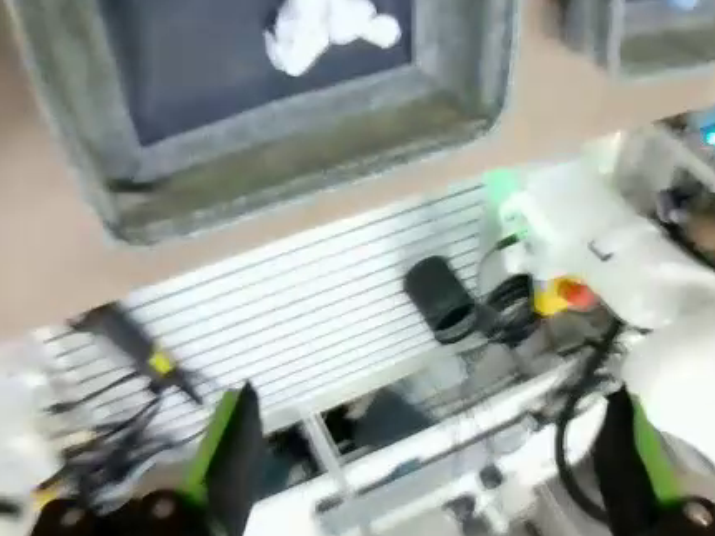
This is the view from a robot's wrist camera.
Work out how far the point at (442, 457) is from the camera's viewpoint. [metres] 1.067 metres
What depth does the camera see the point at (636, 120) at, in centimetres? 58.8 centimetres
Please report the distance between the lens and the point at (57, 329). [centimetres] 63.0 centimetres
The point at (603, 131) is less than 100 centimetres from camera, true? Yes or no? yes
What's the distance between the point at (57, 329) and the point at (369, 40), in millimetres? 484 millimetres
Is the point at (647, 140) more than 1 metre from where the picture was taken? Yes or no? yes
